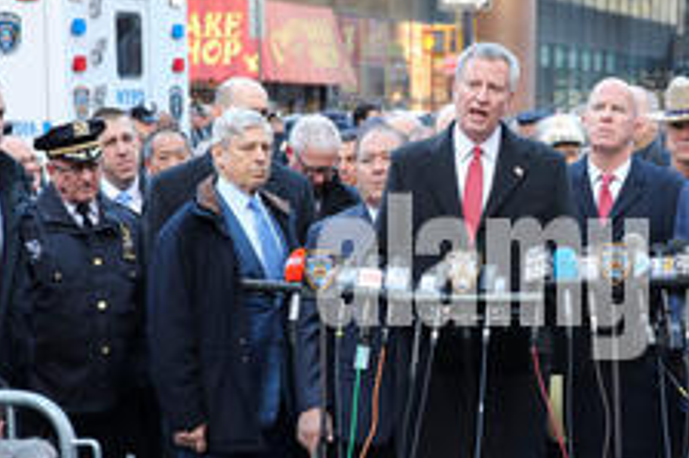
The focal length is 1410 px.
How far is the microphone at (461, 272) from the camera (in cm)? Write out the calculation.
Edges: (461, 250), (461, 294)
True span across the line of sight ≈ 15.9 cm
Apparent span = 294 - 250 = 44 px
Distance = focal length · true span / apparent span = 1410 · 15.9 / 44 = 509.5 cm
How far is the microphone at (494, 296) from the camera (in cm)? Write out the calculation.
Edges: (495, 264), (497, 327)
True span across the line of sight ≈ 22.5 cm
Apparent span = √((497 - 495)² + (327 - 264)²) = 63 px
Distance = focal length · true span / apparent span = 1410 · 22.5 / 63 = 503.6 cm
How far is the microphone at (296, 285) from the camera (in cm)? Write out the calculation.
Edges: (295, 249), (295, 322)
True span across the line of sight ≈ 30.4 cm
Apparent span = 322 - 249 = 73 px
Distance = focal length · true span / apparent span = 1410 · 30.4 / 73 = 587.2 cm
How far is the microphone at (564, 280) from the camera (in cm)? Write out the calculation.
Edges: (565, 246), (570, 325)
True span across the line of sight ≈ 29.1 cm
Apparent span = √((570 - 565)² + (325 - 246)²) = 79 px
Distance = focal length · true span / apparent span = 1410 · 29.1 / 79 = 519.4 cm
